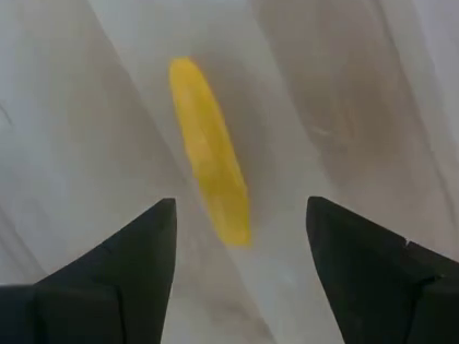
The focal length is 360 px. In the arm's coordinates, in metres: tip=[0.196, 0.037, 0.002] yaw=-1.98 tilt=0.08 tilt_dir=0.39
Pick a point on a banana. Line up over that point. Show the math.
Banana: at (208, 150)
Where the gripper would land: (242, 197)
Gap right in the picture ≈ -0.012 m
Gap up in the picture ≈ 0.017 m
Picture right, in the arm's axes = (cos(yaw), sin(yaw)) = (cos(-1.98), sin(-1.98)) = (-0.398, -0.917)
Picture up, in the arm's axes = (-sin(yaw), cos(yaw)) = (0.917, -0.398)
Move = gap right × picture right + gap up × picture up = -0.012 × (-0.398, -0.917) + 0.017 × (0.917, -0.398) = (0.020, 0.004) m
New position = tip + move = (0.196, 0.037) + (0.020, 0.004) = (0.216, 0.041) m
Length of the move = √(0.020² + 0.004²) = 0.02040 m
Lined up already (within 0.02 m)? 0.02040 ≥ 0.02, so no
